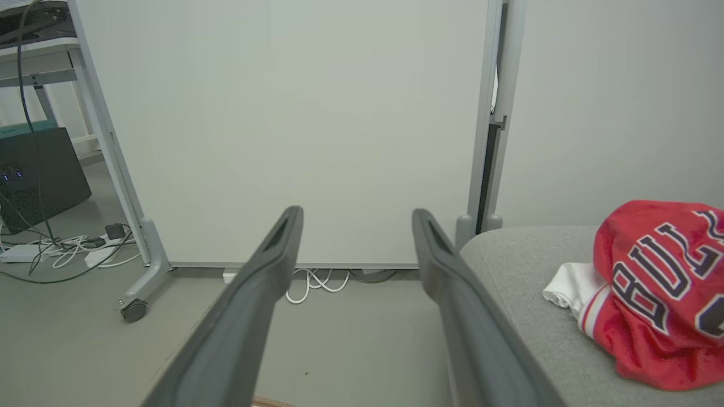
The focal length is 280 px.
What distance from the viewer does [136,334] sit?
73.5cm

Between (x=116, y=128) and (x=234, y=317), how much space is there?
0.96 metres

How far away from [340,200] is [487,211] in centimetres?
40.4

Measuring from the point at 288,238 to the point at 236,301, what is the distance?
2.6 cm

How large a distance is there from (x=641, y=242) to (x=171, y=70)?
91.4cm

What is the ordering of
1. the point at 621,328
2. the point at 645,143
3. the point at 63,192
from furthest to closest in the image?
1. the point at 63,192
2. the point at 645,143
3. the point at 621,328

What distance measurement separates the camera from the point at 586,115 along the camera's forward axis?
62.7 centimetres

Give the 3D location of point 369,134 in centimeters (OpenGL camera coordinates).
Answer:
(2.5, 16.8, -69.1)

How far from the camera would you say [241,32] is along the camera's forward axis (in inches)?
24.39

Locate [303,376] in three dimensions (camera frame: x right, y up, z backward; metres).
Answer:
(-0.126, -0.391, -0.614)

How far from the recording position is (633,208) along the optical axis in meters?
0.28

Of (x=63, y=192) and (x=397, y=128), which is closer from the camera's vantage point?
(x=397, y=128)

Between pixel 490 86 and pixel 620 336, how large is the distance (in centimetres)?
55.6

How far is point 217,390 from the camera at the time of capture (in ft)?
0.17

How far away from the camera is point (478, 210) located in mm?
780

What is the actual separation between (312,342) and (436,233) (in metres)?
0.71

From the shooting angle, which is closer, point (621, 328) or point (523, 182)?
point (621, 328)

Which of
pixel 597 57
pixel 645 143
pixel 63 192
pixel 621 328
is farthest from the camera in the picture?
pixel 63 192

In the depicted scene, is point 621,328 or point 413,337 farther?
point 413,337

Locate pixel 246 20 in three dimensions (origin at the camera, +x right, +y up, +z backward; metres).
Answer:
(-0.252, 0.408, -0.608)

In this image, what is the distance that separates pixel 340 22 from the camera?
1.956 feet

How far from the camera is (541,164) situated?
27.01 inches

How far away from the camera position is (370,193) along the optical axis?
2.481 ft
